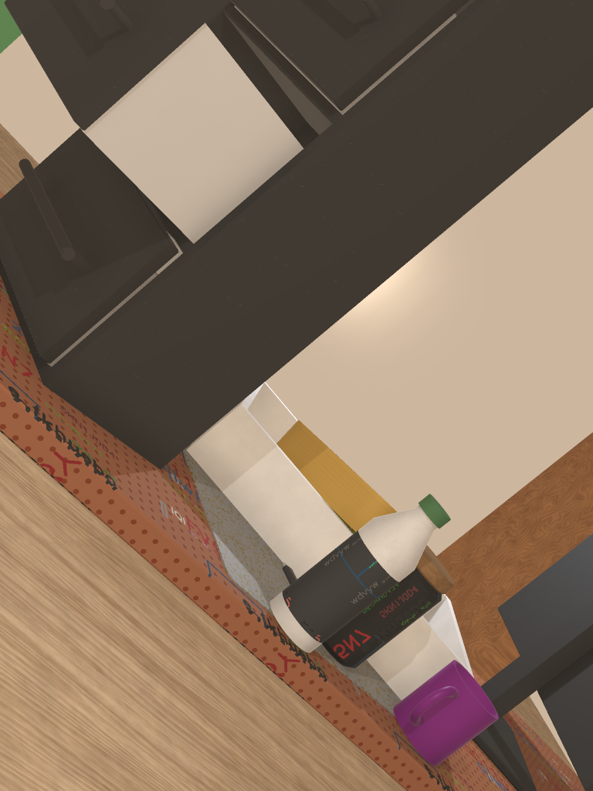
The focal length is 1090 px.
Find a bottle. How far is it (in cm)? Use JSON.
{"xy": [356, 574], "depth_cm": 96.2}
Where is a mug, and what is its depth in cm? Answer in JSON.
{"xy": [445, 713], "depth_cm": 106.5}
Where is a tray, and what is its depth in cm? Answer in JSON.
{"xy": [333, 478], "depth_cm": 119.6}
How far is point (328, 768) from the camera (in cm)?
278.2
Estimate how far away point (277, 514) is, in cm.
113.6
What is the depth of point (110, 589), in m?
2.409
